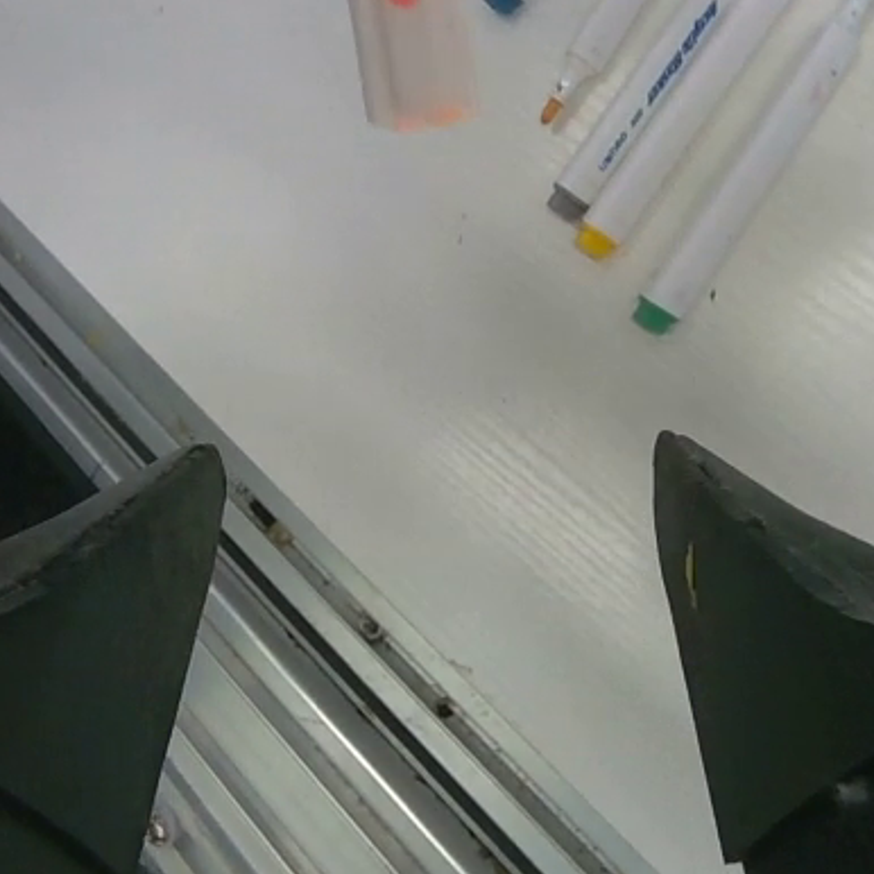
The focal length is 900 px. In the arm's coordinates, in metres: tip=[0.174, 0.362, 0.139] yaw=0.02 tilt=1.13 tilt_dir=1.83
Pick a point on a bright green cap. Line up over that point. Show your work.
Bright green cap: at (650, 318)
Spot straight below the gripper: (631, 484)
Error right in the picture ≈ 0.009 m
Error up in the picture ≈ 0.046 m
Picture right, in the arm's axes = (cos(yaw), sin(yaw)) = (cos(0.02), sin(0.02)) = (1.000, 0.020)
Picture up, in the arm's axes = (-sin(yaw), cos(yaw)) = (-0.020, 1.000)
Move = error right × picture right + error up × picture up = 0.009 × (1.000, 0.020) + 0.046 × (-0.020, 1.000) = (0.008, 0.046) m
Target = tip + move = (0.174, 0.362) + (0.008, 0.046) = (0.182, 0.408) m
Length of the move = √(0.008² + 0.046²) = 0.047 m
Lined up before the move (within 0.02 m)? 0.047 ≥ 0.02, so no
